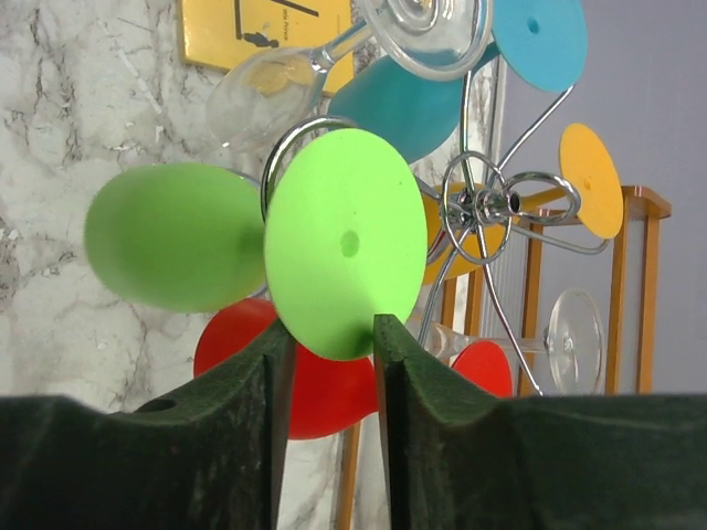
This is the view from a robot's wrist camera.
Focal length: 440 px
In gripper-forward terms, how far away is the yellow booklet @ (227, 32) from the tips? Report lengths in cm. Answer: 39.7 cm
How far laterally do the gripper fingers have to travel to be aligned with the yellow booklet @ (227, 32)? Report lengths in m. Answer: 0.121 m to the left
